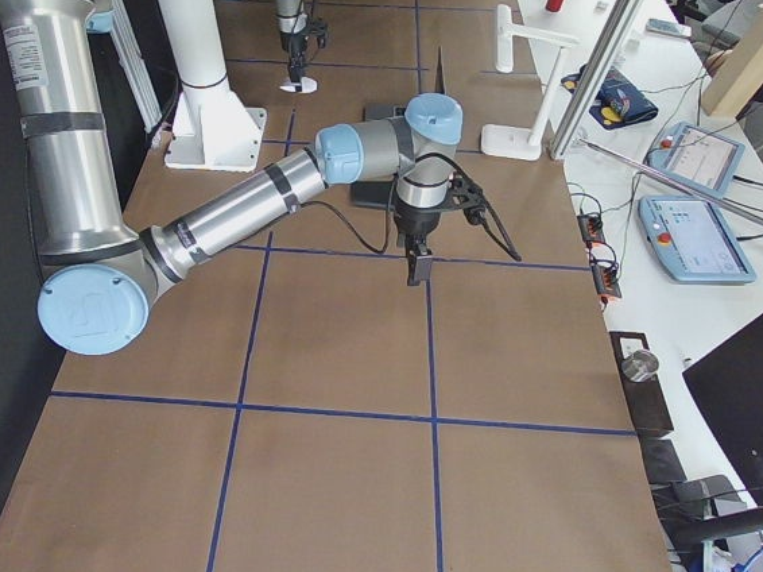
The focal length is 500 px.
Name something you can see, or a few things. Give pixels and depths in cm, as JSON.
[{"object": "aluminium frame post", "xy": [558, 149], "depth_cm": 141.1}, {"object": "blue patterned pouch", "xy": [619, 100], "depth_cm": 171.6}, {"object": "orange black connector block", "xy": [603, 258], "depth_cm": 135.2}, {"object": "black box with cylinder", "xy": [638, 364], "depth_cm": 108.3}, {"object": "white desk lamp", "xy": [514, 142], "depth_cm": 144.8}]
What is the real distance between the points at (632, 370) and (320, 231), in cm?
78.3
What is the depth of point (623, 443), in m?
0.979
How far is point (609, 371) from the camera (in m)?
1.067
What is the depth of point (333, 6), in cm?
194.3
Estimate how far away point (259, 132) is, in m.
1.470
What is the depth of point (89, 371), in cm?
106.4
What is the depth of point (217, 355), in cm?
108.7
